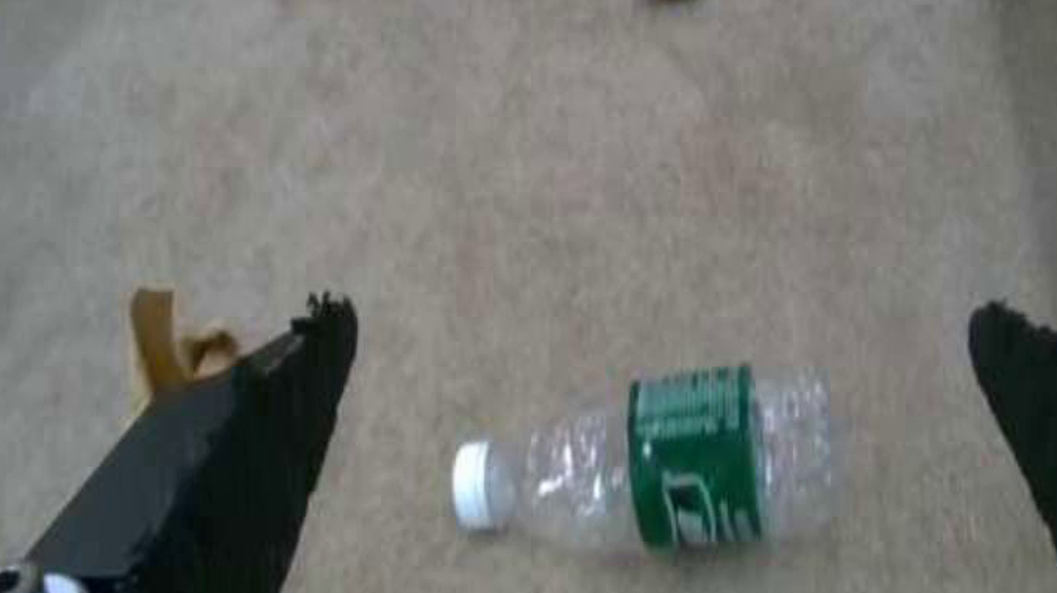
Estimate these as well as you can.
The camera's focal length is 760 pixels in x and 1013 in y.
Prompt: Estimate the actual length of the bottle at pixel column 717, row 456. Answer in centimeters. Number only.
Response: 17.7

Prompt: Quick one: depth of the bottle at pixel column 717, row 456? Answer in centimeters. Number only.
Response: 31.6

